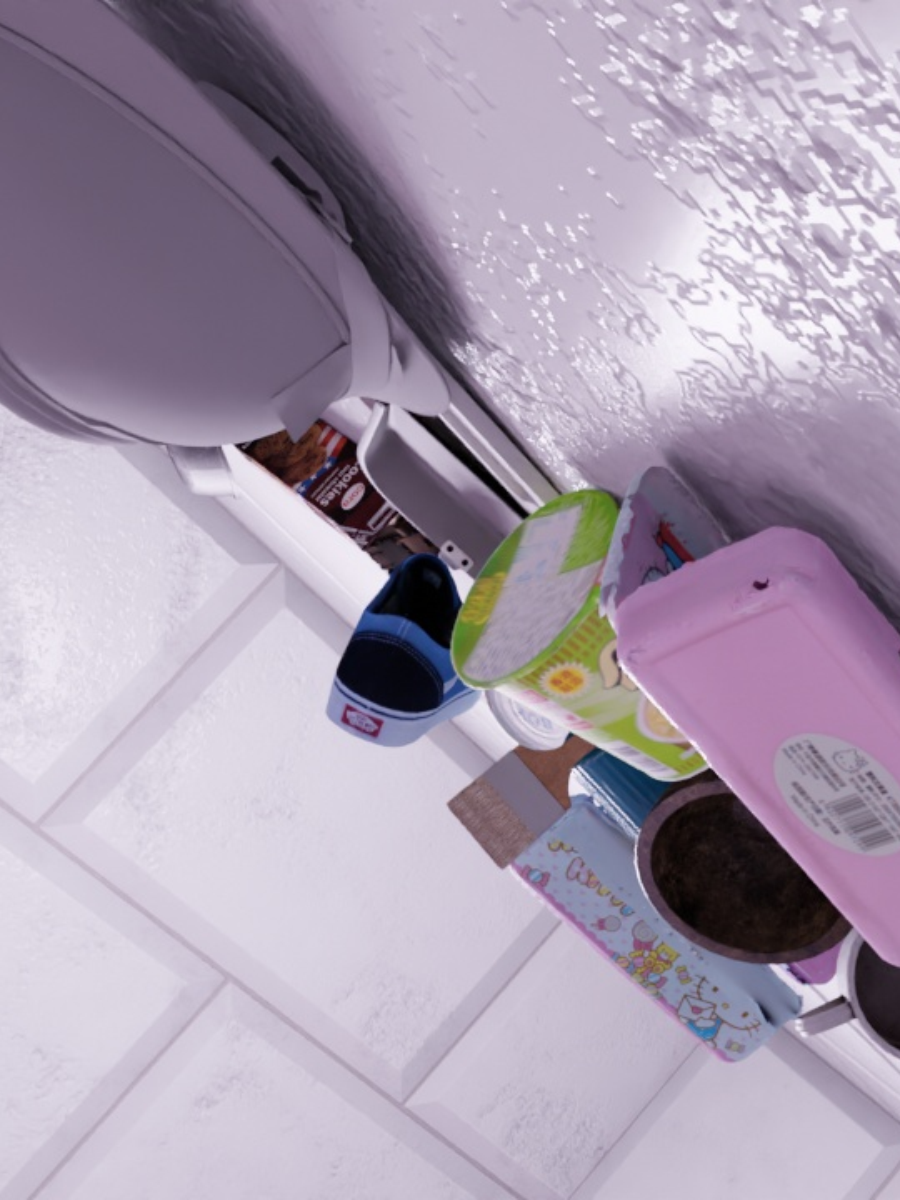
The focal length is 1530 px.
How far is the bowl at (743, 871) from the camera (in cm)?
82.1
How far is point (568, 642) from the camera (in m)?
0.609
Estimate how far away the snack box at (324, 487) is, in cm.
105.4
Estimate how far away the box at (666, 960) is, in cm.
97.1
